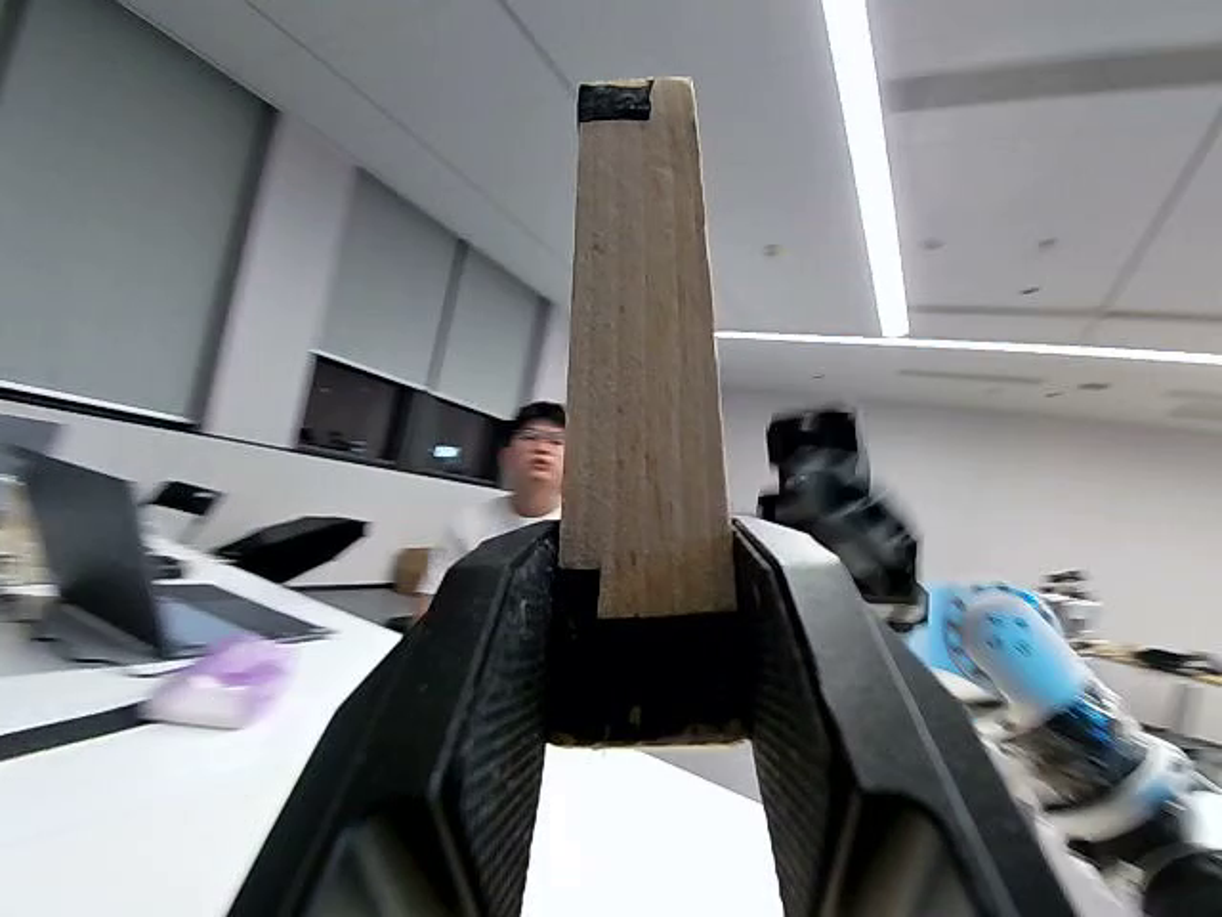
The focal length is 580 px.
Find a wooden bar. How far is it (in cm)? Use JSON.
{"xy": [646, 520], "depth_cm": 9.0}
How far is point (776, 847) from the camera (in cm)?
7.0
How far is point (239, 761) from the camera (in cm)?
55.5
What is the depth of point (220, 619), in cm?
88.8
